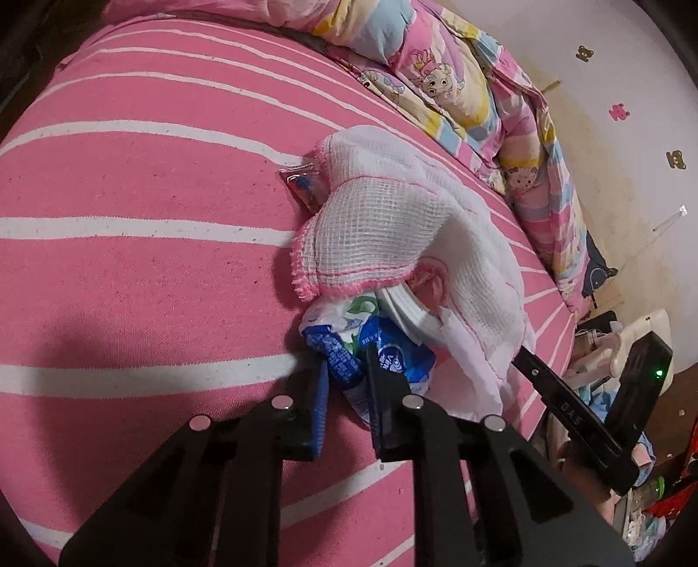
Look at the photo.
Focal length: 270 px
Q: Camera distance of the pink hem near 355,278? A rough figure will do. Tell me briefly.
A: That's 112 mm.
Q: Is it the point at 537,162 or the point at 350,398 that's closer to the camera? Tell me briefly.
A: That would be the point at 350,398.
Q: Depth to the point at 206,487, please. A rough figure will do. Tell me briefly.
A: Approximately 45 mm.
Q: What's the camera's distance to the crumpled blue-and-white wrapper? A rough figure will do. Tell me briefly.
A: I'd say 121 mm.
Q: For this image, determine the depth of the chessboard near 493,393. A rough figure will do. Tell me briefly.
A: I can't see the chessboard here.
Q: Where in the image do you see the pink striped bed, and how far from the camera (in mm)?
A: 131,269, 83 mm
